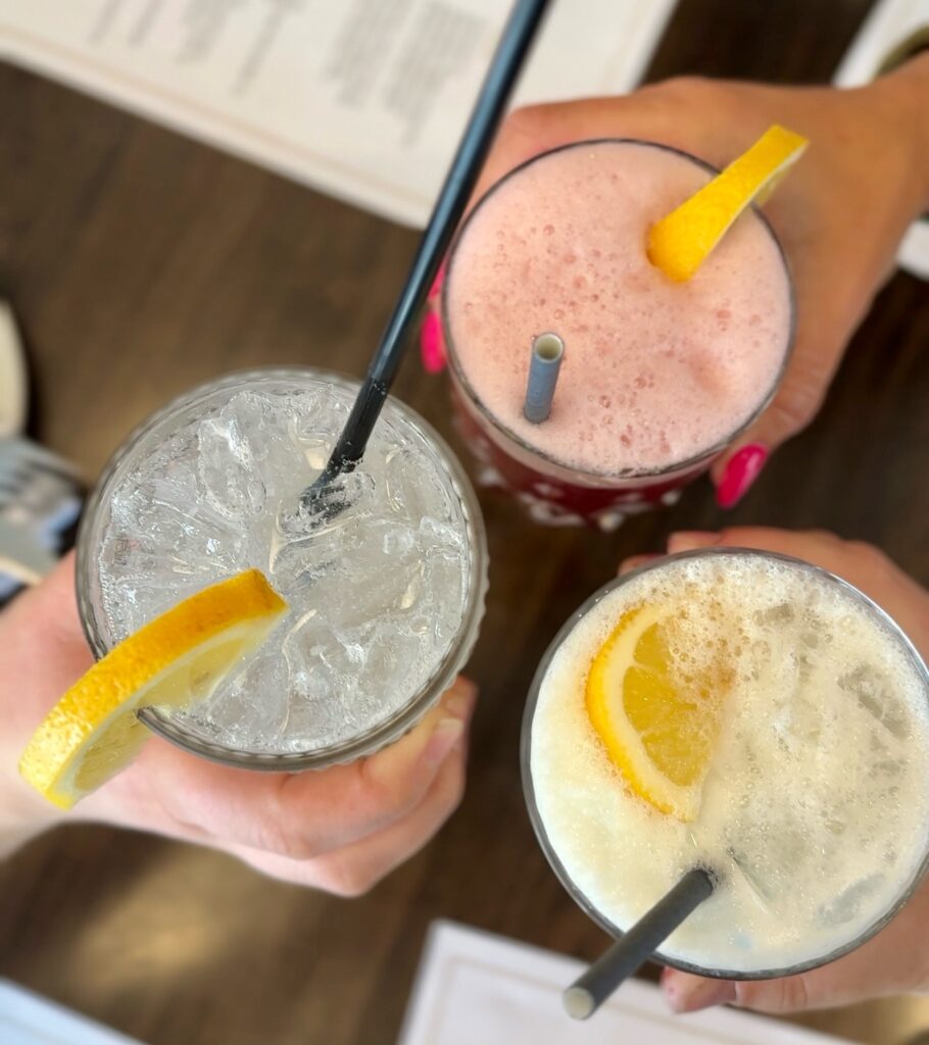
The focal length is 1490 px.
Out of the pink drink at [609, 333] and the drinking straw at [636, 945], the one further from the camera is the pink drink.
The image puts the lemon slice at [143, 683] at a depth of 275mm.
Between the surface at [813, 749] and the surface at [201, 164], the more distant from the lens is the surface at [201, 164].
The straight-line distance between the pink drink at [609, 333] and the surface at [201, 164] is 146mm.
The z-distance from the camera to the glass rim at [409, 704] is 309mm.
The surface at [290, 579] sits 321mm from the camera.
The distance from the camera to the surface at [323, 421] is 333mm.
